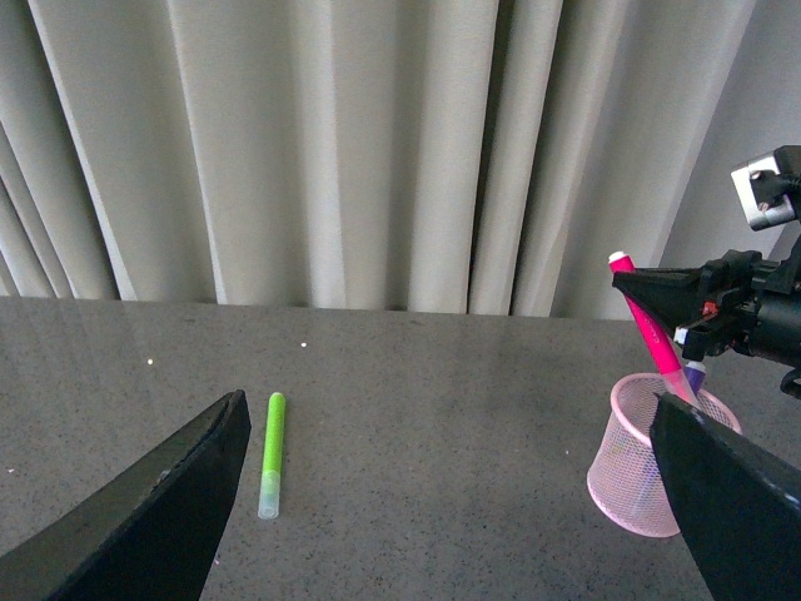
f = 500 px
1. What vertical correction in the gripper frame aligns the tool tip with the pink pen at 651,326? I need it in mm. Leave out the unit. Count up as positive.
-110
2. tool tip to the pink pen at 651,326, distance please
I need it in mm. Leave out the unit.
285
